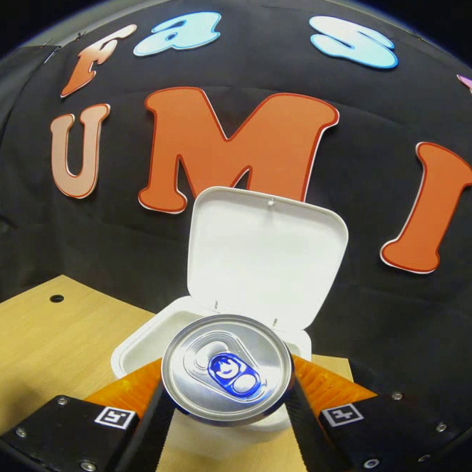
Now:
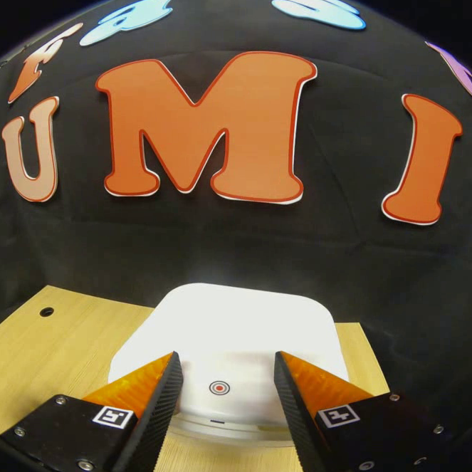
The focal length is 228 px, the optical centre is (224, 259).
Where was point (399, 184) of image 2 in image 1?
[400, 232]
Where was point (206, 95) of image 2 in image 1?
[238, 132]
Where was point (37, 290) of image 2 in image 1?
[51, 277]
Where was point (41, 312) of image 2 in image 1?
[51, 298]
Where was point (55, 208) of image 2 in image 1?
[88, 206]
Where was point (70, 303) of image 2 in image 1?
[81, 295]
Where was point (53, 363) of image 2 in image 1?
[50, 344]
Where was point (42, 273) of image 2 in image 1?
[60, 262]
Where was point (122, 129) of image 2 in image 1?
[162, 151]
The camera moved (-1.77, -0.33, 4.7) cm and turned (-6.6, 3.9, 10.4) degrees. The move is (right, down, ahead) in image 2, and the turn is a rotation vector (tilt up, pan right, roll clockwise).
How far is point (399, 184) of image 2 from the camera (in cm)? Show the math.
Same point in image 1: (400, 232)
Lens distortion: too large to triangulate
Depth by eye ≈ 28.6 cm
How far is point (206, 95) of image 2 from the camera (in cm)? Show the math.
Same point in image 1: (238, 132)
Lens distortion: too large to triangulate
Depth by eye ≈ 24.3 cm
